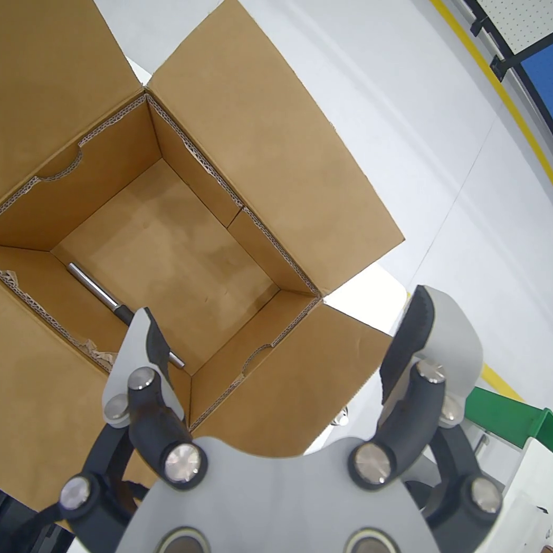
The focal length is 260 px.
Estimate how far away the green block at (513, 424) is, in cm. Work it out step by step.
True span ≈ 21.5 cm
Edges: (508, 442), (520, 402)
Apparent span = √((520 − 508)² + (442 − 402)²) = 42 px
Depth = focal length × true span ÷ apparent span = 260 × 21.5 ÷ 42 = 133.1 cm
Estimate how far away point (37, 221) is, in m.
0.28
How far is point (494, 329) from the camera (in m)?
1.64
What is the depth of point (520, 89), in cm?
153.3
